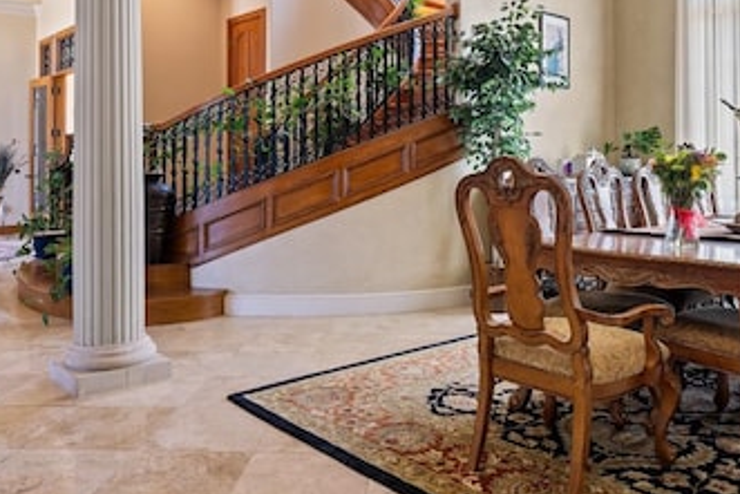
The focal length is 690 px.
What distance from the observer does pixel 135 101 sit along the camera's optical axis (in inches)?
134

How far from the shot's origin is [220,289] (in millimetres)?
5190

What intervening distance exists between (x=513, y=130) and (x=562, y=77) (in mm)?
1224

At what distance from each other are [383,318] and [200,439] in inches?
90.0

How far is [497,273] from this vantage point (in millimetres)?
4877

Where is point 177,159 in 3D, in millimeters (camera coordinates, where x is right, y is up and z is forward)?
(-1529, 713, 5537)

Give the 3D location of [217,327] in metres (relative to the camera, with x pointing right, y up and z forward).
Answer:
(-1.01, -0.52, 4.78)

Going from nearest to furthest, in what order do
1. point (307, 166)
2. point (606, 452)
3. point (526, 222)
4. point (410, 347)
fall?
point (526, 222), point (606, 452), point (410, 347), point (307, 166)

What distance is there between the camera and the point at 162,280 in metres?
5.19

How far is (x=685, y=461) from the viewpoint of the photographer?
8.48 feet

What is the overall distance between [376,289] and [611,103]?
3.20 metres

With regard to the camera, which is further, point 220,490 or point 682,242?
point 682,242

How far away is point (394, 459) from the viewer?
265 cm

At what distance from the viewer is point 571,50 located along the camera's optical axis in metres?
6.17

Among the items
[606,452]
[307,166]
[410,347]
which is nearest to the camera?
[606,452]

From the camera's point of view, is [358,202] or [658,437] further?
[358,202]

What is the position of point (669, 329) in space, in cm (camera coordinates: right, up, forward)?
(116, -31, 266)

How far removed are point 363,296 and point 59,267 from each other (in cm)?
213

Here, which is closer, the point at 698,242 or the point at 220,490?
the point at 220,490

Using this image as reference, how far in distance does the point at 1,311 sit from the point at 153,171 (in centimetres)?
151

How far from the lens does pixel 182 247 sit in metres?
5.40

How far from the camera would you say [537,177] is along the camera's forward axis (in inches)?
80.6

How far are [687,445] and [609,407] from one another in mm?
388
